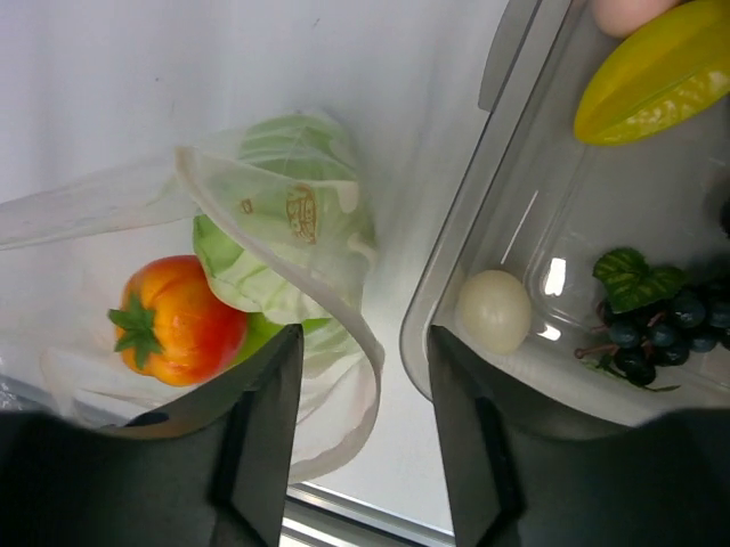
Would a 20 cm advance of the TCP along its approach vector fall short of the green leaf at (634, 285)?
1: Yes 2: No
2
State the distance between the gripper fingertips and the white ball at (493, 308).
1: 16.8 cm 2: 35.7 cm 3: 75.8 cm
1
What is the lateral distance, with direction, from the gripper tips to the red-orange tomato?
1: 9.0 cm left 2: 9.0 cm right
1
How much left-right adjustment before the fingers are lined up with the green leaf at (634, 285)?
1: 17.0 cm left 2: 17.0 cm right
2
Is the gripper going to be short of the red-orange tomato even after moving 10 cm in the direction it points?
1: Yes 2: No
2
